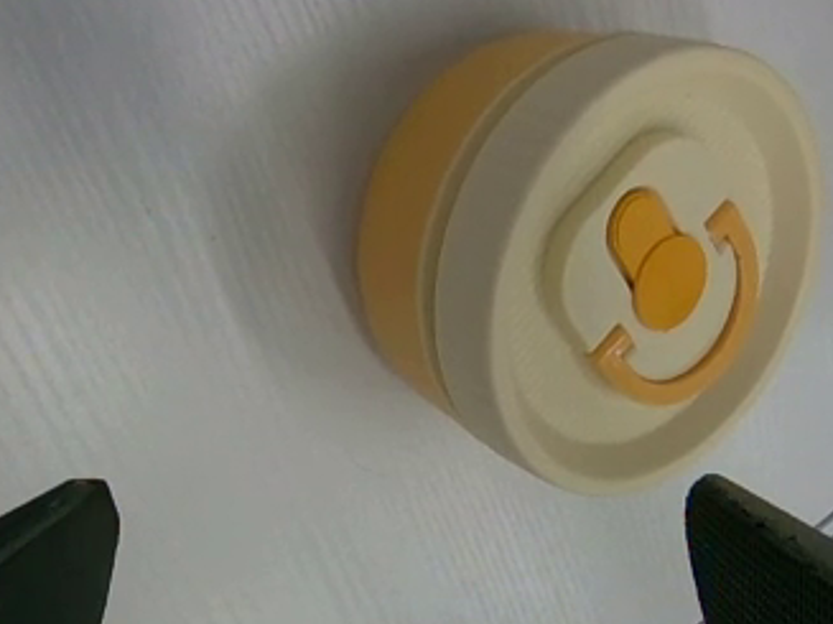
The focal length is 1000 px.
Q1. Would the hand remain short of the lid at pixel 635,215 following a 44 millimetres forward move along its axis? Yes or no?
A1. yes

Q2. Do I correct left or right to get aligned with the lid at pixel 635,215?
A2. right

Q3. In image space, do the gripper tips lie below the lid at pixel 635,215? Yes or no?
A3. yes

